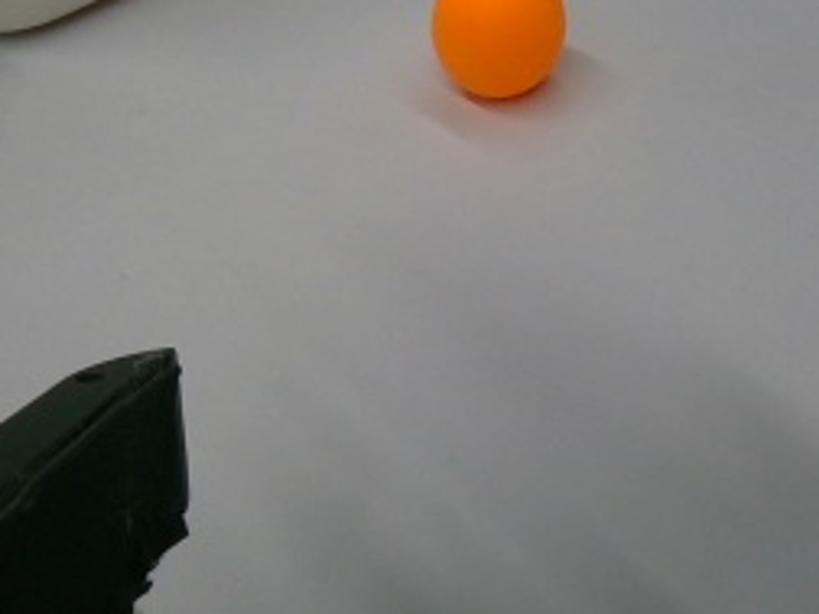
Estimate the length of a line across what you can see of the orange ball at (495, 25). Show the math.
True size ≈ 3.8 cm
Edges: (433, 25), (563, 25)
Size in the image = 563 - 433 = 130 px
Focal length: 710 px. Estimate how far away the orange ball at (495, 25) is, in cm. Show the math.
Distance = focal length · true size / size in the image = 710 · 3.8 / 130 = 20.8 cm
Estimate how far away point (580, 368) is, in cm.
16.0
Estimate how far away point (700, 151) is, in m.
0.20
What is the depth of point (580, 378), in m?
0.16
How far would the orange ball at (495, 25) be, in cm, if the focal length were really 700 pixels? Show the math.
Distance = focal length · true size / size in the image = 700 · 3.8 / 130 = 20.5 cm
